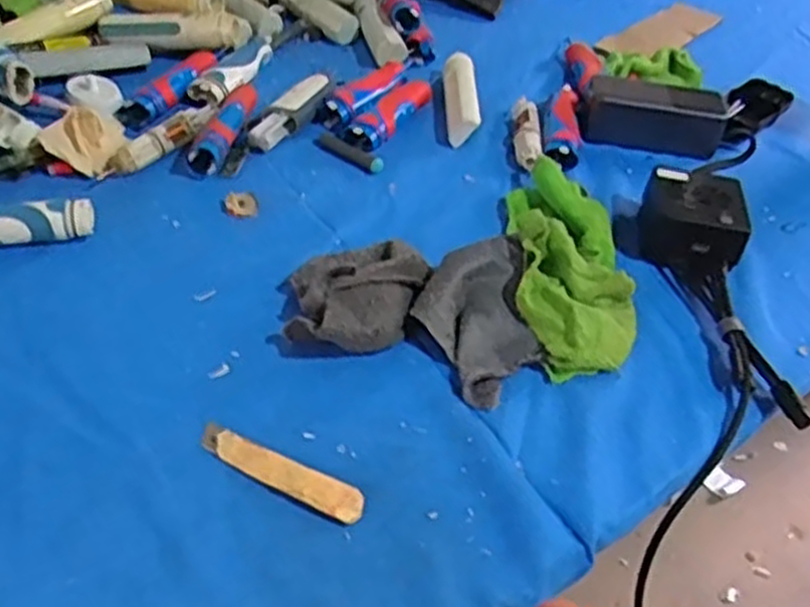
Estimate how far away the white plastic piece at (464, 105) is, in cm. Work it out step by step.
Endpoints: (457, 51), (465, 142)
True size ≈ 9.0 cm
Size in pixels = √((465 - 457)² + (142 - 51)²) = 91 px
Focal length ≈ 800 px
Distance = focal length × true size / size in pixels = 800 × 9.0 / 91 = 79.1 cm
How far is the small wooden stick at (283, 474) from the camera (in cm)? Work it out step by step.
Endpoints: (202, 438), (363, 512)
True size ≈ 10.5 cm
Size in pixels = √((363 - 202)² + (512 - 438)²) = 177 px
Distance = focal length × true size / size in pixels = 800 × 10.5 / 177 = 47.5 cm
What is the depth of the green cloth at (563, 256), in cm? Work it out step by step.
Endpoints: (538, 159), (616, 370)
True size ≈ 17.4 cm
Size in pixels = √((616 - 538)² + (370 - 159)²) = 225 px
Distance = focal length × true size / size in pixels = 800 × 17.4 / 225 = 61.9 cm
